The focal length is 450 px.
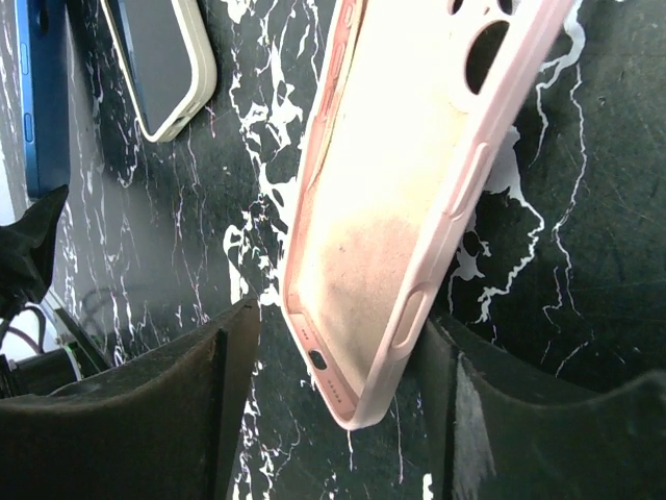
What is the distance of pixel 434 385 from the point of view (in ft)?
0.392

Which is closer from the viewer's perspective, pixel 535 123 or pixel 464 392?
pixel 464 392

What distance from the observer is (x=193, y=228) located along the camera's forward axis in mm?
263

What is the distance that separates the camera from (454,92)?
0.111m

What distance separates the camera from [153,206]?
29.7cm

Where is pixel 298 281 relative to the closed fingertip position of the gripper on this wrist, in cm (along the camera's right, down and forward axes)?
(-1.5, -0.6, 3.8)

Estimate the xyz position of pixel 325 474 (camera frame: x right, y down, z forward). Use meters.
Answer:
(-0.004, 0.109, 0.217)

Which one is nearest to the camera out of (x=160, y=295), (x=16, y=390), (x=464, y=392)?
(x=464, y=392)

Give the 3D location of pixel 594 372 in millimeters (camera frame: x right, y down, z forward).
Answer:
(69, 32, 113)

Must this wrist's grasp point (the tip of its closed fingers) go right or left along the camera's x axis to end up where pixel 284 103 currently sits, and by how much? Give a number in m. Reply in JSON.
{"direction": "left", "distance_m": 0.020}

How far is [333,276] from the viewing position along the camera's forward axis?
16.7cm

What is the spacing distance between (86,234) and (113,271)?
64mm

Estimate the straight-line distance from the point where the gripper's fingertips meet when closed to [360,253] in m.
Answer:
0.020

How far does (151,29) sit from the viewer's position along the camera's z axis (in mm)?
241

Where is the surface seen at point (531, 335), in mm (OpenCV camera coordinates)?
(56, 24, 124)

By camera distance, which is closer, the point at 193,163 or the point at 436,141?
the point at 436,141

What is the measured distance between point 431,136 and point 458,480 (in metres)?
0.083

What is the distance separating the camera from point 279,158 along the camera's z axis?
7.55 inches

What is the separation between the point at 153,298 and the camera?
33.2cm

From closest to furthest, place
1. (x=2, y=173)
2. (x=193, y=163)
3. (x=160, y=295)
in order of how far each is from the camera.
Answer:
1. (x=193, y=163)
2. (x=160, y=295)
3. (x=2, y=173)

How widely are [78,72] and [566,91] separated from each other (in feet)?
1.173

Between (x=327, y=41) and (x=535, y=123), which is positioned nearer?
(x=535, y=123)

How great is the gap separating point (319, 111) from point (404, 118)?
3.8 centimetres

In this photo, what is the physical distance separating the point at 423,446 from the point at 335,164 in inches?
4.25

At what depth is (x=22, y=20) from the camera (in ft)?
1.026

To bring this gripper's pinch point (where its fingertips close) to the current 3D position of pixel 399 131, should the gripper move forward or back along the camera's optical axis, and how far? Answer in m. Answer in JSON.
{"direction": "back", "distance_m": 0.020}

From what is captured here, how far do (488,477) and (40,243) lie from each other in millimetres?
289
